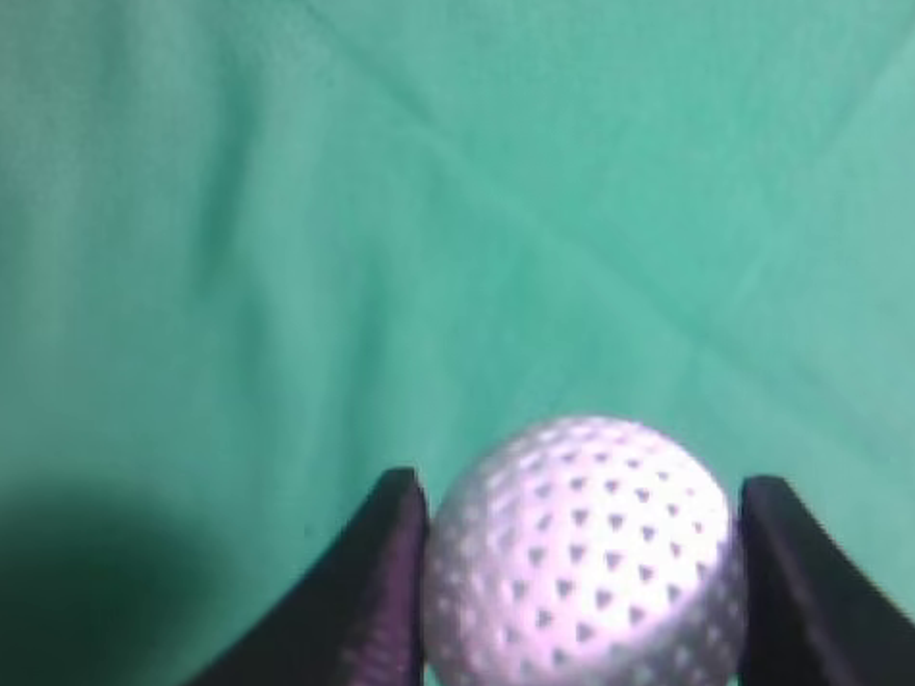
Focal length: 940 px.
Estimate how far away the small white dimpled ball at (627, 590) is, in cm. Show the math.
True size ≈ 3.4 cm
Endpoints: (424, 590), (744, 590)
Size in the image = 744 - 424 = 320 px
Distance = focal length × true size / size in the image = 940 × 3.4 / 320 = 10.0 cm
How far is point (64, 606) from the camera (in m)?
0.26
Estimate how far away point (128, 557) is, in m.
0.26
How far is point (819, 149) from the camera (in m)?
0.28
